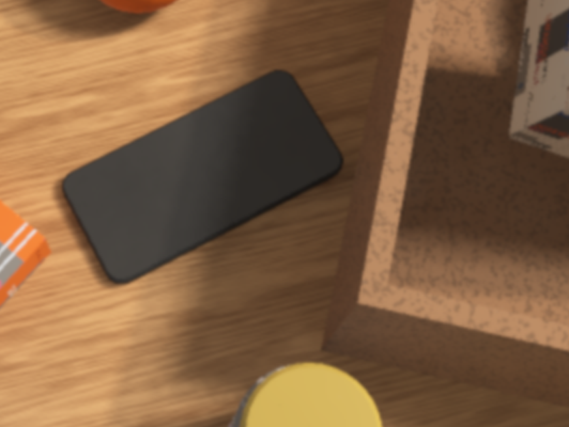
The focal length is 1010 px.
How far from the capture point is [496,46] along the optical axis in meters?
0.634

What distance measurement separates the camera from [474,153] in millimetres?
611

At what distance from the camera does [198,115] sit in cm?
59.5

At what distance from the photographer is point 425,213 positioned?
0.596 metres

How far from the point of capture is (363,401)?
40.9 cm
